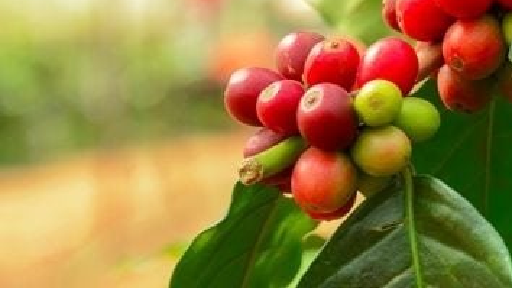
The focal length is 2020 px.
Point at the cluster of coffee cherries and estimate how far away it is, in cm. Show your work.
Position in the image: (330, 119)
Edges: (248, 141), (423, 99)
Size in the image = √((423 − 248)² + (141 − 99)²) = 180 px
Actual size ≈ 3.8 cm
Distance = focal length × actual size ÷ size in the image = 2020 × 3.8 ÷ 180 = 42.6 cm
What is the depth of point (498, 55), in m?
0.428
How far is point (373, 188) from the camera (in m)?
0.435
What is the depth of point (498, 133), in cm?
50.5
